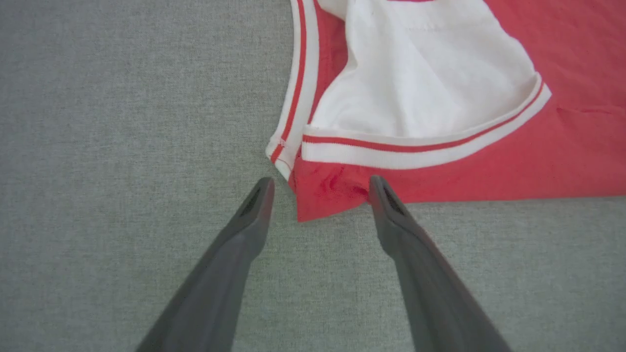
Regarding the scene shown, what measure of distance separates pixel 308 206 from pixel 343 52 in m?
0.10

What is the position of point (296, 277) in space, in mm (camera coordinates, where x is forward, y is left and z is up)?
(133, 9, -62)

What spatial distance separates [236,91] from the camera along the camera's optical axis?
0.14 m

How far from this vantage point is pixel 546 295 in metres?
0.14

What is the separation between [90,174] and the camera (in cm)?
13.7

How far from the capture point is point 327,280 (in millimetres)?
133

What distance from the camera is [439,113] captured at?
0.13 m

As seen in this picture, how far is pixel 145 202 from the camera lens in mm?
135

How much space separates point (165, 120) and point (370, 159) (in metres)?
0.12

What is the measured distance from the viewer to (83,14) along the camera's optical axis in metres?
0.15

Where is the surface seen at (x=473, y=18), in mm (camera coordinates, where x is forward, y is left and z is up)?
(135, -94, 87)

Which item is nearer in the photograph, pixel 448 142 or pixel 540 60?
pixel 448 142

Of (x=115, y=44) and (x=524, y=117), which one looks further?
(x=115, y=44)

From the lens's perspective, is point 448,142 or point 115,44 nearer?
point 448,142

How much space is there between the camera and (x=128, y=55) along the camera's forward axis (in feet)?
0.48

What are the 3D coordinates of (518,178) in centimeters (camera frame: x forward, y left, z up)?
(13.5, -12.1, -0.6)

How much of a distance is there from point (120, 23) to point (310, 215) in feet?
0.58

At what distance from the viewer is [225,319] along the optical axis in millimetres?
62

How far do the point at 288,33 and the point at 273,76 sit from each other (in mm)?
30

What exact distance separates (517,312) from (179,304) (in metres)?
0.18

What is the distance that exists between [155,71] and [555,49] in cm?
26.1
